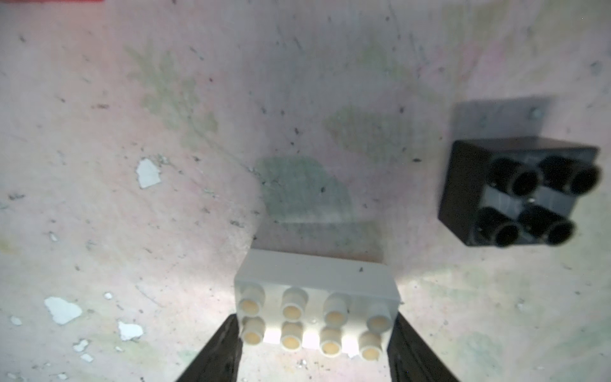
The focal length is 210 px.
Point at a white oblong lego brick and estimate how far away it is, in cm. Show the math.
Pixel: (291, 345)
Opposite edges: (290, 350), (292, 323)
Size in the image = √((292 − 290)² + (350 − 323)²) = 27 px
Real size ≈ 1.1 cm
Distance from the camera = focal length × real size ÷ size in the image = 210 × 1.1 ÷ 27 = 8.6 cm
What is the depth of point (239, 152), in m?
0.08
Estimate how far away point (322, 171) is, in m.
0.09
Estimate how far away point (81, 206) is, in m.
0.09
